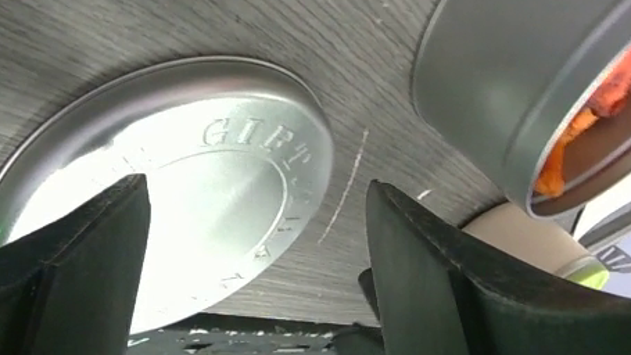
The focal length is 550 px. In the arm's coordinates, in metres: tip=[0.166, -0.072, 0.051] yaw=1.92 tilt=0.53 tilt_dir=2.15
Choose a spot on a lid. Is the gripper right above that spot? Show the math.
Lid: pixel (228, 136)
Where the gripper would land: (209, 123)
Gap right in the picture ≈ 0.005 m
Gap up in the picture ≈ -0.008 m
Picture right, in the arm's axes = (cos(yaw), sin(yaw)) = (cos(1.92), sin(1.92)) = (-0.342, 0.940)
Picture up, in the arm's axes = (-sin(yaw), cos(yaw)) = (-0.940, -0.342)
Move = gap right * picture right + gap up * picture up = 0.005 * (-0.342, 0.940) + (-0.008) * (-0.940, -0.342) = (0.006, 0.007) m
Goal = tip + move = (0.166, -0.072) + (0.006, 0.007) = (0.172, -0.065) m
Length of the move = sqrt(0.006^2 + 0.007^2) = 0.009 m
Lined up (within 0.02 m)? 0.009 < 0.02, so yes
